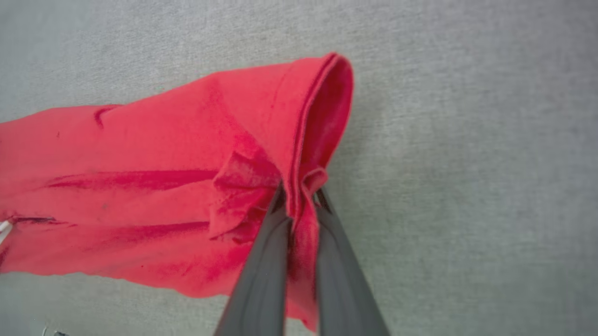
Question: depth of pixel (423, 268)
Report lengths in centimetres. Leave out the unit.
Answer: 11.7

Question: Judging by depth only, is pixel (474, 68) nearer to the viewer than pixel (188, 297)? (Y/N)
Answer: Y.

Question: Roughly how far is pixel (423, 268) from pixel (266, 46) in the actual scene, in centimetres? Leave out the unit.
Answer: 16.0

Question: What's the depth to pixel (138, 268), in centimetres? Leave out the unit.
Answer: 16.6

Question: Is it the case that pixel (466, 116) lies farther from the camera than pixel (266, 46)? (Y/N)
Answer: N.

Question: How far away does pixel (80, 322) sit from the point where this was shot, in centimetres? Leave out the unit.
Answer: 19.1

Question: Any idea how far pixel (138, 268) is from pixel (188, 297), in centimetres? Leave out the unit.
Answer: 4.8

